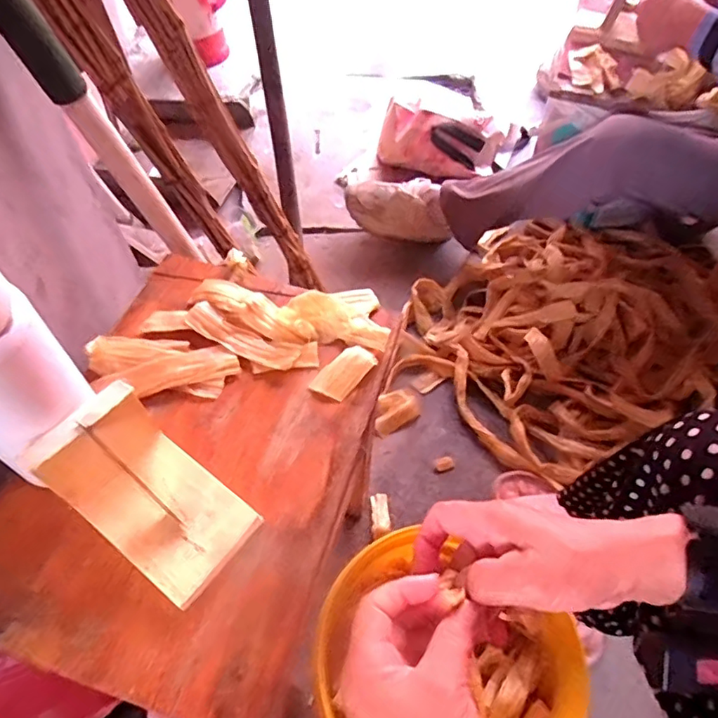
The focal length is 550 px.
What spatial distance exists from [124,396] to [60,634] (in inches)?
6.15

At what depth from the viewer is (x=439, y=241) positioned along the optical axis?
1.051 meters

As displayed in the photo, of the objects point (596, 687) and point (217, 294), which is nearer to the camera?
point (217, 294)

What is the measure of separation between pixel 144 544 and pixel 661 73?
999 mm

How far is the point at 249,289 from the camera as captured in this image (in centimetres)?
50.9

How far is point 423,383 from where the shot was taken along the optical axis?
3.074ft

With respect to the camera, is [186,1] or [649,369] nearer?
[649,369]

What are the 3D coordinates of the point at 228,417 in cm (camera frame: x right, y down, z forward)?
(-10.4, 4.7, 44.2)

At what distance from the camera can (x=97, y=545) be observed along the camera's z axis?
385mm

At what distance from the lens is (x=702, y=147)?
0.792 meters

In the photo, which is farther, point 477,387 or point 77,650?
point 477,387

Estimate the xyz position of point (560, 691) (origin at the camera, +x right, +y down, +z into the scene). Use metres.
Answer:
(0.205, 0.338, 0.562)

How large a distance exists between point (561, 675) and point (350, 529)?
334 mm

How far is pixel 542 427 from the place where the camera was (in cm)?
87.6

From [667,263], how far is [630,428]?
0.340m

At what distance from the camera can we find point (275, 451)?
0.429 m

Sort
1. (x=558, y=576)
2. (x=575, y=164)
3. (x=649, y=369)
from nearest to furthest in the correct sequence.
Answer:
(x=558, y=576) < (x=575, y=164) < (x=649, y=369)

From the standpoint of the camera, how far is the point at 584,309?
900 millimetres

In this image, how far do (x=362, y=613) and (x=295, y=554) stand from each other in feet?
0.294

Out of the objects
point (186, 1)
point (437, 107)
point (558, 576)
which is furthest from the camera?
point (437, 107)

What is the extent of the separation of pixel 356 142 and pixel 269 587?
42.32 inches

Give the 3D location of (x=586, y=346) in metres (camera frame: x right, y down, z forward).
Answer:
(0.373, -0.021, 0.908)

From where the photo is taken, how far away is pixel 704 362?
2.887 feet
